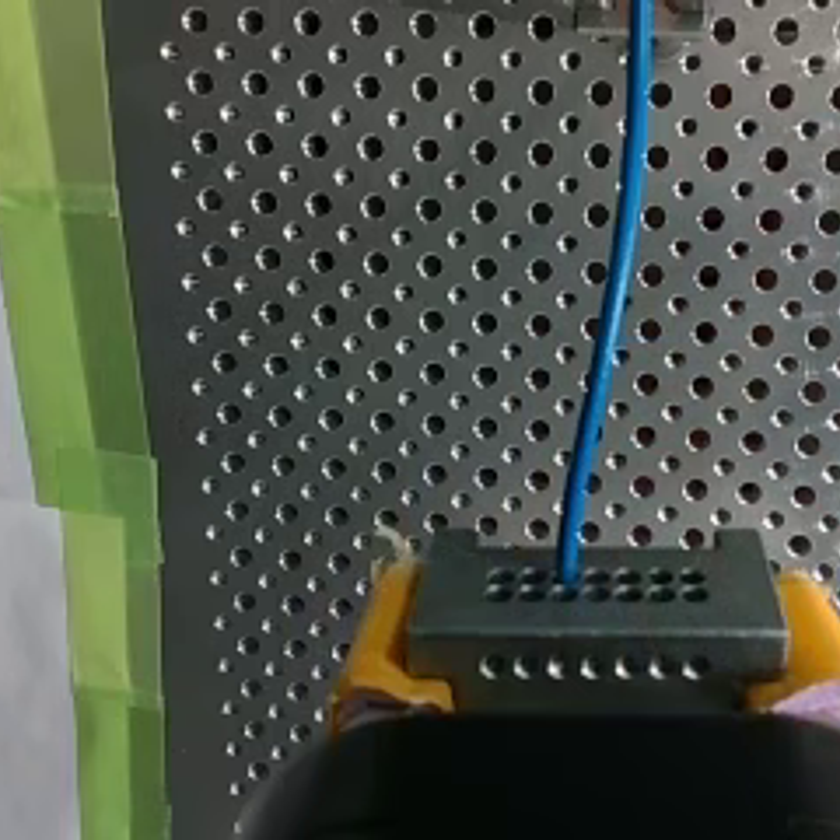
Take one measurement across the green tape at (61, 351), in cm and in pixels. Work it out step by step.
Real size ≈ 4.9 cm
Opposite edges: (24, 425), (143, 411)
Apparent size = √((143 - 24)² + (425 - 411)²) = 120 px
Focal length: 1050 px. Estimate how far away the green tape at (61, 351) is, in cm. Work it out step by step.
Distance = focal length × real size / apparent size = 1050 × 4.9 / 120 = 42.9 cm
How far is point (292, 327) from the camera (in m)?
0.393
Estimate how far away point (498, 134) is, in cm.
36.4
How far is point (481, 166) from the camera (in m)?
0.367
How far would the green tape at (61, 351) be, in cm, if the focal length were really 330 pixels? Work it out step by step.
Distance = focal length × real size / apparent size = 330 × 4.9 / 120 = 13.5 cm
